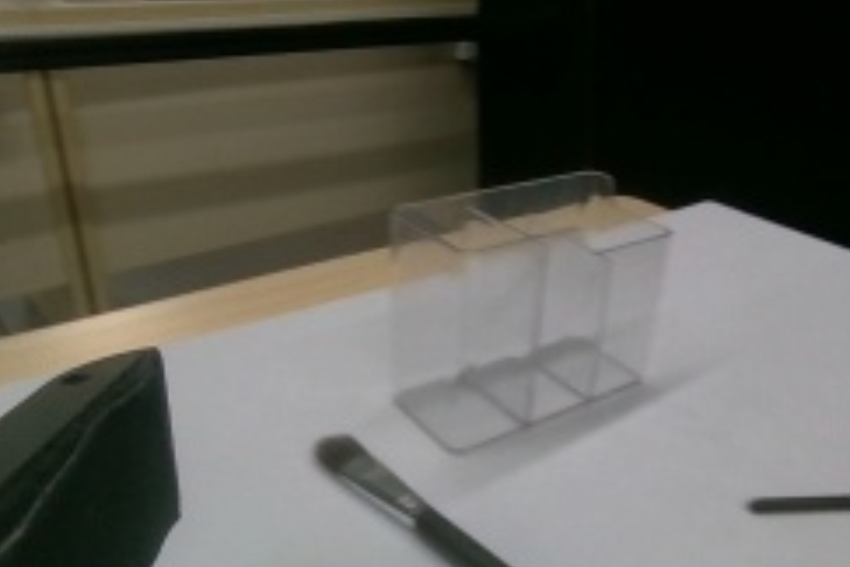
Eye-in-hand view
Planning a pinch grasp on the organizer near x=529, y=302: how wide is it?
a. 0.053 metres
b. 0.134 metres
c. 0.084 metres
b. 0.134 metres
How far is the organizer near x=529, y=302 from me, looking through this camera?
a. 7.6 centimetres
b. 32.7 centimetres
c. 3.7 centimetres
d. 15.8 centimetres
b. 32.7 centimetres
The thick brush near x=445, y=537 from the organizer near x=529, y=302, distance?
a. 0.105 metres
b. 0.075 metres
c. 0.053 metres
a. 0.105 metres
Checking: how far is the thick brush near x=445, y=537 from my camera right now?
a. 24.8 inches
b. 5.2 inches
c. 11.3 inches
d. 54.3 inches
c. 11.3 inches
